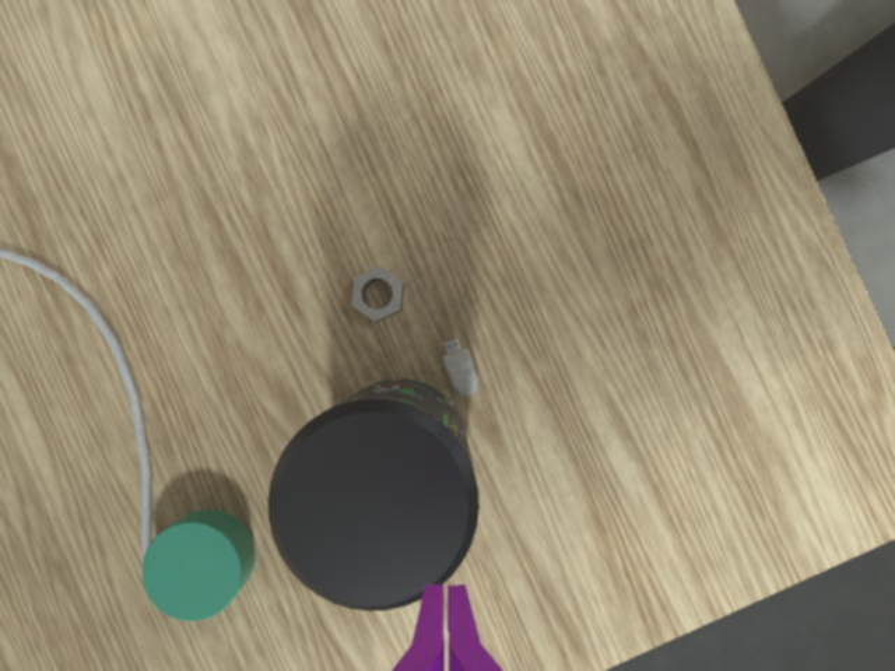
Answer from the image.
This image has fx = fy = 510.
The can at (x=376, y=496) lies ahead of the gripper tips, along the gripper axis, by 5.1 centimeters.
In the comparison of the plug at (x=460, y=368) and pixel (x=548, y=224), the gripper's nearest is the plug at (x=460, y=368).
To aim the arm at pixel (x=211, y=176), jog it 12.9 centimeters to the left and 15.7 centimeters up.
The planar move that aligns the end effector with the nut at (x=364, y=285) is 4.3 centimeters to the left and 9.5 centimeters up.
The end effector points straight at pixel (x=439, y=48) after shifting 0.2 centimeters to the left and 22.9 centimeters up.
